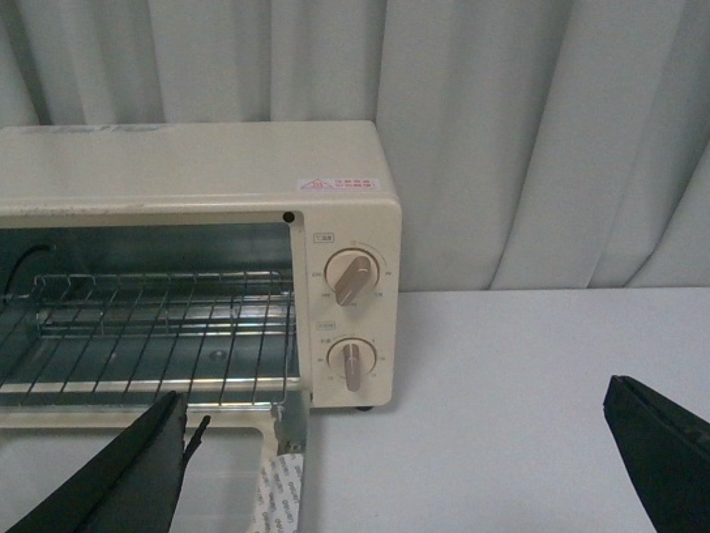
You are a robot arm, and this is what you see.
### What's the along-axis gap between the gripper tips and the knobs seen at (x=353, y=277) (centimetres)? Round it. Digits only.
22

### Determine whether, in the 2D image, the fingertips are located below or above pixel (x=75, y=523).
above

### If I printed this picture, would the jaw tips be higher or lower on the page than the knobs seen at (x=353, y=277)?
lower

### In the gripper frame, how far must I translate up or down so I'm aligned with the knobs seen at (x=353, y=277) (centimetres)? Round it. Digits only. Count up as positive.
-10

